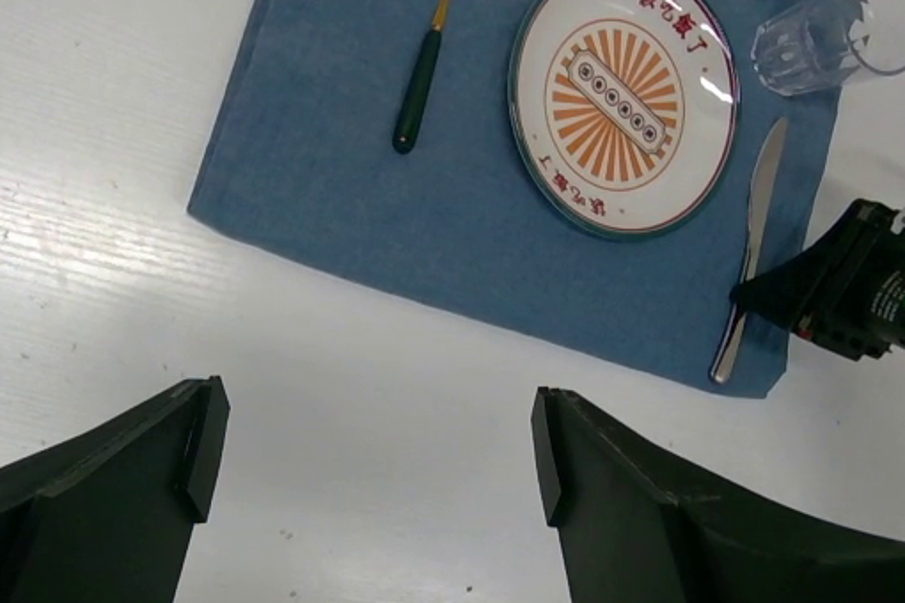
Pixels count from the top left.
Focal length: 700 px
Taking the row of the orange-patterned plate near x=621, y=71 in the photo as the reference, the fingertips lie below it.
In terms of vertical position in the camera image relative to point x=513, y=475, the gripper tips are further up.
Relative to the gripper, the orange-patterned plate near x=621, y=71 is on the right.
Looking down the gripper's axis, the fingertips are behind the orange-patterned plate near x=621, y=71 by 15.2 inches.
